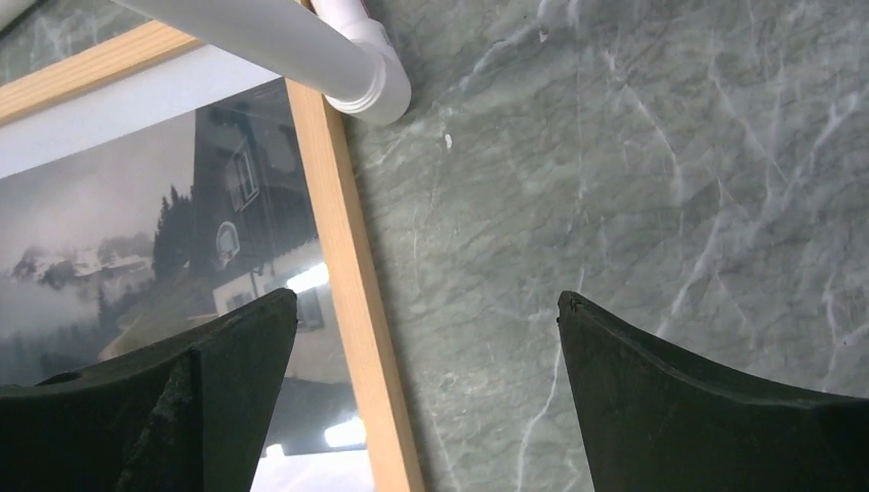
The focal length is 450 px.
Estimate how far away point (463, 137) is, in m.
0.242
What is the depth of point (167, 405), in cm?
8.0
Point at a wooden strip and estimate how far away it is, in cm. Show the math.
Position in the image: (152, 43)
Opposite edges: (87, 50), (101, 85)
Size in pixels = √((101 - 87)² + (85 - 50)²) = 38 px
Real size ≈ 2.3 cm
Distance from the camera = focal length · real size / size in pixels = 450 · 2.3 / 38 = 27.2 cm
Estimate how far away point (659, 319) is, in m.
0.224
